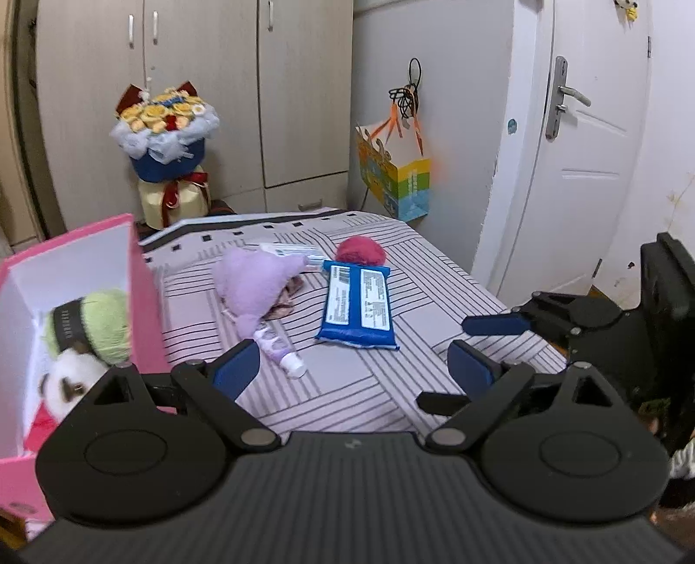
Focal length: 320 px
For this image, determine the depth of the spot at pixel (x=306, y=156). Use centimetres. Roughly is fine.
110 centimetres.
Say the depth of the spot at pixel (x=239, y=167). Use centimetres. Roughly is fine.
99 centimetres.
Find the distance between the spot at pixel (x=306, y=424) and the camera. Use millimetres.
251 millimetres.
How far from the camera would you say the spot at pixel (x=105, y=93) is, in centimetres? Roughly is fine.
62 centimetres.
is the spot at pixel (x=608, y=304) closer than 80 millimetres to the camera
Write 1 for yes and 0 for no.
0
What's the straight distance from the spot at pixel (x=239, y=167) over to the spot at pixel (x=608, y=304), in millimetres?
1042 millimetres.
